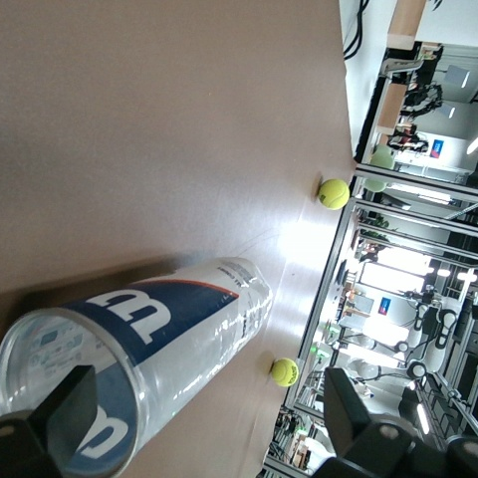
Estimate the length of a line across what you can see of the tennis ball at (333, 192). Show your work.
Real size: about 6.8 cm
Opposite edges: (333, 179), (333, 209)
Size in the image = 209 - 179 = 30 px
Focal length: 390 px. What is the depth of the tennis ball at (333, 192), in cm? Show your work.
Depth = focal length * real size / size in the image = 390 * 6.8 / 30 = 88.4 cm
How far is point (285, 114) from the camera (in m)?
0.47
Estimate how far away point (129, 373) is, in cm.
15.5
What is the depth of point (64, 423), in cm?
12.3
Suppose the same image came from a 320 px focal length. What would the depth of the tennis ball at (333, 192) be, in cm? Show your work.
Depth = focal length * real size / size in the image = 320 * 6.8 / 30 = 72.5 cm
